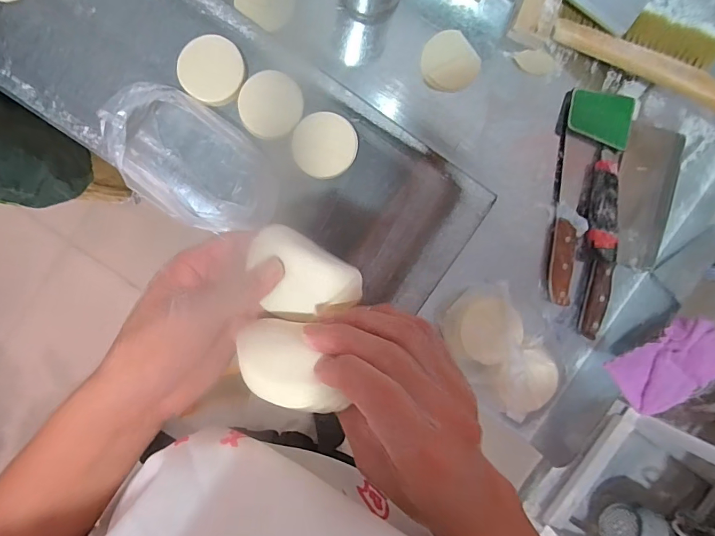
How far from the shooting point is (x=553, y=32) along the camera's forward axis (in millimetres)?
610

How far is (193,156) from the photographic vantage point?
563mm

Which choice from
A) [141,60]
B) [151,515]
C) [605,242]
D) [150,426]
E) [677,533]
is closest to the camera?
[151,515]

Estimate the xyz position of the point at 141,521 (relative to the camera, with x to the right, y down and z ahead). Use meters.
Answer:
(-0.113, 0.131, 0.206)

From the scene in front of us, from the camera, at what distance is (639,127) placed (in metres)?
0.65

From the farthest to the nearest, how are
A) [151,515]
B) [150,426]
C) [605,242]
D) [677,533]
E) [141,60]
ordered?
[677,533], [605,242], [141,60], [150,426], [151,515]

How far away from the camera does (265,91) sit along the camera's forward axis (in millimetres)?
555

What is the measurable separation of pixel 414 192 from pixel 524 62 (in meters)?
0.25

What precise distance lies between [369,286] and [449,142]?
0.792 feet

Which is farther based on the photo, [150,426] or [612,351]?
[612,351]

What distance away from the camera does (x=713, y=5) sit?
65.2 centimetres

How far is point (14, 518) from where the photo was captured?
246 mm

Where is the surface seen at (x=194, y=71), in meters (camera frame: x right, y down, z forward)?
(-0.220, -0.263, 0.537)

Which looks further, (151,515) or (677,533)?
(677,533)

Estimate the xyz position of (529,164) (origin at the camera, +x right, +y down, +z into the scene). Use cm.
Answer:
(25.5, -15.6, 64.7)

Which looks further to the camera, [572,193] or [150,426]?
[572,193]

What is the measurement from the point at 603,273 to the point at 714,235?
0.519 ft

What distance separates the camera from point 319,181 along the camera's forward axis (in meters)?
0.58

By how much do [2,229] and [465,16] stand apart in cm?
154.4

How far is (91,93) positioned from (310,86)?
0.999 feet

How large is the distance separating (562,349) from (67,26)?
864mm

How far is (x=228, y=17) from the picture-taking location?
56.3cm

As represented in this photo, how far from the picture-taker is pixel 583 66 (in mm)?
642
